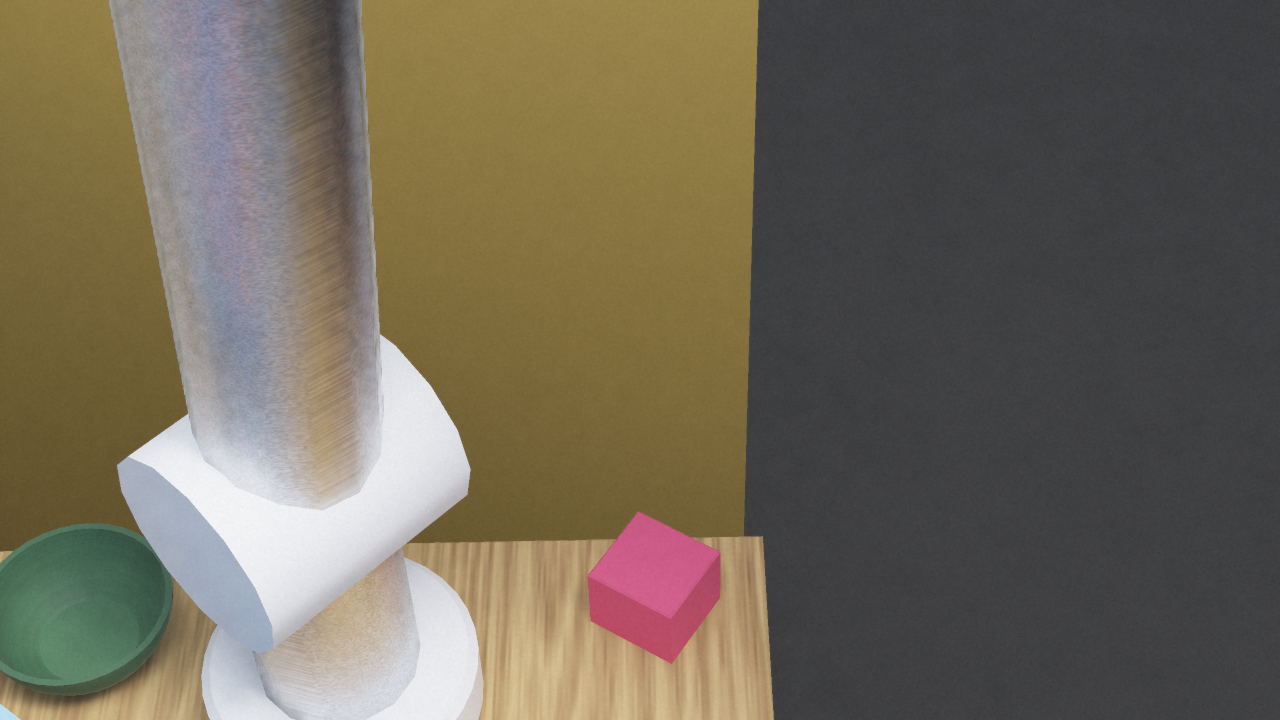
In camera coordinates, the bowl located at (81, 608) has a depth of 36.2 in.
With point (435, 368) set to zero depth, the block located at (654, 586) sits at -16.6 in.
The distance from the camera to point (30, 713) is 35.0 in.
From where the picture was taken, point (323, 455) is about 27.7 in away.
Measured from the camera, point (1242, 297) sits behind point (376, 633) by 55.1 in.
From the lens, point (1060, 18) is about 99.3 in away.
